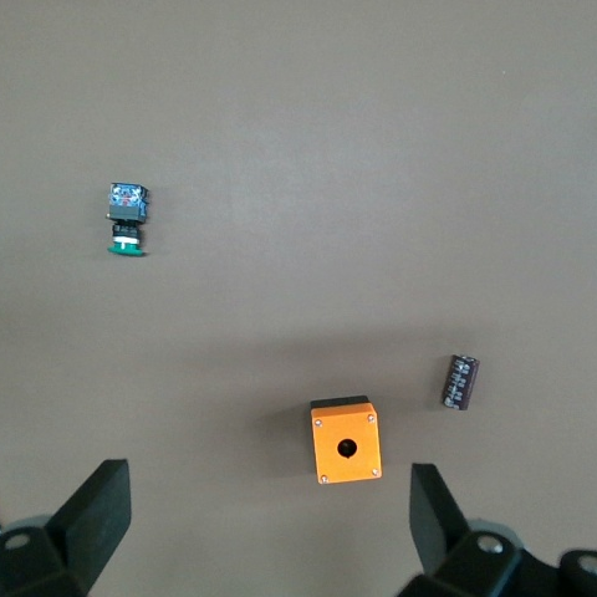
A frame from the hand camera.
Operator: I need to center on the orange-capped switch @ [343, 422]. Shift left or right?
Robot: Right.
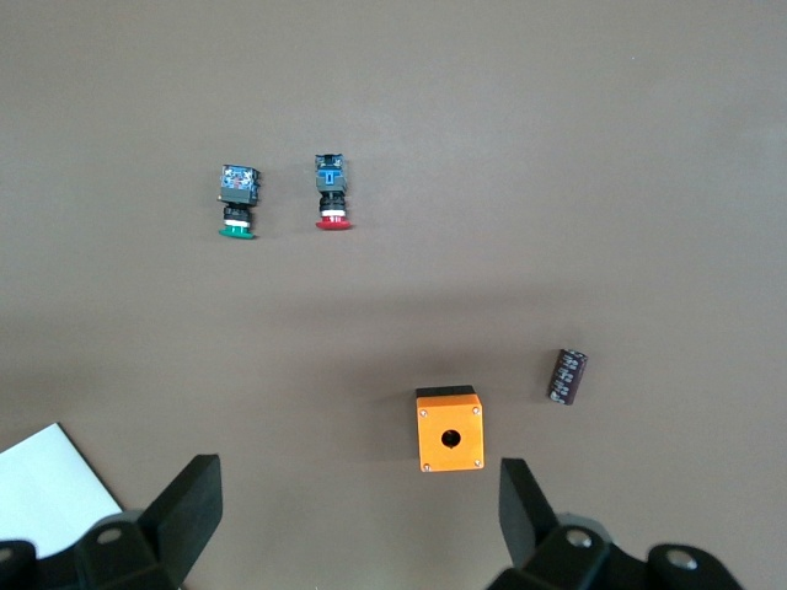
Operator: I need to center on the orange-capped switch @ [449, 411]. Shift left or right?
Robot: Right.
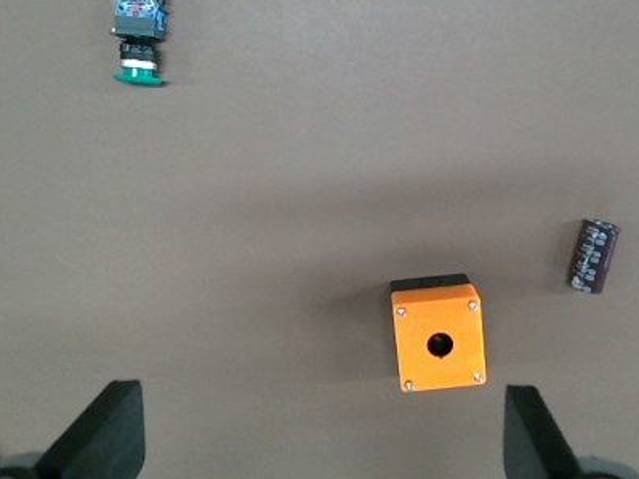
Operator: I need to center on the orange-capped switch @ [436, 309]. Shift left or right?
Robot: Right.
